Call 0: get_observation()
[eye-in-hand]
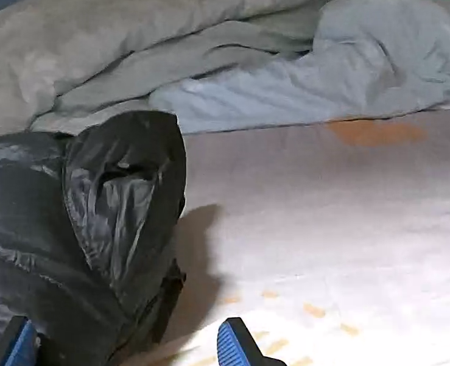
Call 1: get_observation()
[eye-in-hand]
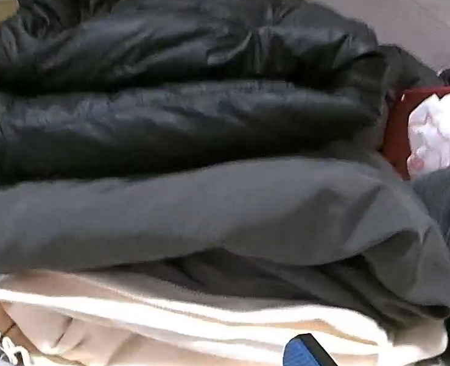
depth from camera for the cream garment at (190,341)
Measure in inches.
6.6

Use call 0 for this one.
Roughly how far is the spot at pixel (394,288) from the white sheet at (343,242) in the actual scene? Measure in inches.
2.5

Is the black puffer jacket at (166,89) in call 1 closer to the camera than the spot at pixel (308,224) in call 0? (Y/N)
Y

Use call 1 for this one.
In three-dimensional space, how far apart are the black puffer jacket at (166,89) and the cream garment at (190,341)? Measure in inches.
4.6

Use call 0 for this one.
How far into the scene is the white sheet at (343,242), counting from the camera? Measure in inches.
11.7

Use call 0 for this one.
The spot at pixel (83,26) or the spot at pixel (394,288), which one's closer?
spot at pixel (394,288)

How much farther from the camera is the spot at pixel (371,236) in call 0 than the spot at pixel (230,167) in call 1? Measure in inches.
5.4

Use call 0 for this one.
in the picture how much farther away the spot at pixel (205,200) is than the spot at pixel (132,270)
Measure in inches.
8.7

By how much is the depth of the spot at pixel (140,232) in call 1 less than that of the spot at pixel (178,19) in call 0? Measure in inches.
17.7

